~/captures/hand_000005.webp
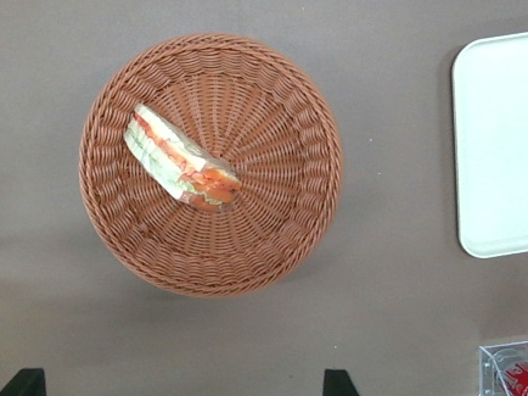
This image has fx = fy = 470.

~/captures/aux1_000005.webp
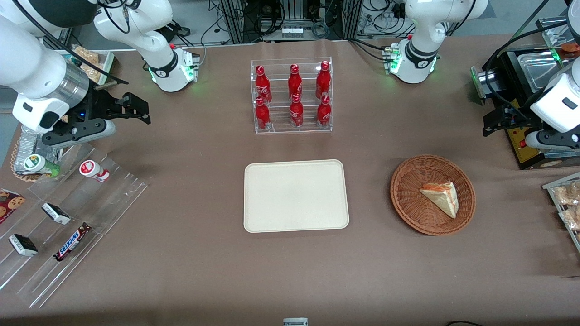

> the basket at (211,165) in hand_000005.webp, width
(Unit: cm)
29.0 cm
